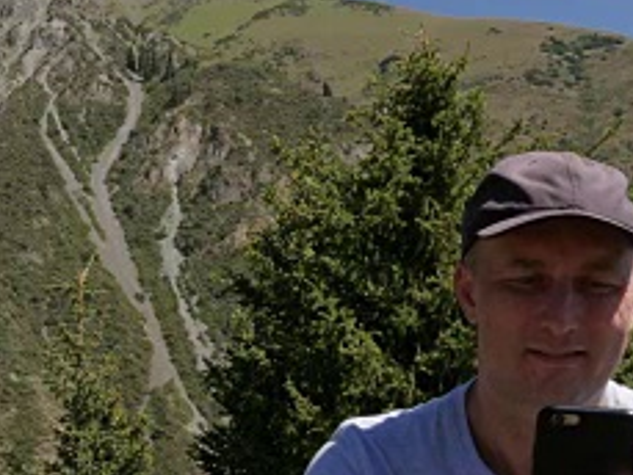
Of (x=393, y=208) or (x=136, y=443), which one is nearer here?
(x=393, y=208)

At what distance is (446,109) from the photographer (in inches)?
551

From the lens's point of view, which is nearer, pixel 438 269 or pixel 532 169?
pixel 532 169

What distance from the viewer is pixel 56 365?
17.1 metres

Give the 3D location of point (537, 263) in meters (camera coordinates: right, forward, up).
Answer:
(0.49, 2.46, -0.06)

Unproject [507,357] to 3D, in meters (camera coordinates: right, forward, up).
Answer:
(0.44, 2.52, -0.28)

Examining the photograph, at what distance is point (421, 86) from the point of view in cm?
1413

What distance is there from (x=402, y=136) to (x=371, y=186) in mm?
696

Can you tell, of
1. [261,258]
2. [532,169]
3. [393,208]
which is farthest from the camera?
[261,258]

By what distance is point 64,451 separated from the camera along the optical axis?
16216 millimetres

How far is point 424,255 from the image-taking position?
12.9 metres

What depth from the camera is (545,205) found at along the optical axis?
7.80 ft

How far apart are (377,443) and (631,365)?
962cm

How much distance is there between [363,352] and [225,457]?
4526 mm

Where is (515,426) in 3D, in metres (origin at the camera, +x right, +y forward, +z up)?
(0.47, 2.57, -0.45)

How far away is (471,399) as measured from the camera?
2.72m

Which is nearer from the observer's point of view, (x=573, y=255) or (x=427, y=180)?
(x=573, y=255)

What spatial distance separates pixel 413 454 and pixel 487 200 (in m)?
0.65

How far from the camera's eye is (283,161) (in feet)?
47.9

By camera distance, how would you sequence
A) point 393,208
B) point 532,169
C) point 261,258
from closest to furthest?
point 532,169
point 393,208
point 261,258

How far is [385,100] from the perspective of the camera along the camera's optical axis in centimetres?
1401

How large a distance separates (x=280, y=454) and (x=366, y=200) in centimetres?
350

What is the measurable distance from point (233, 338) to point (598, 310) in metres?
13.9
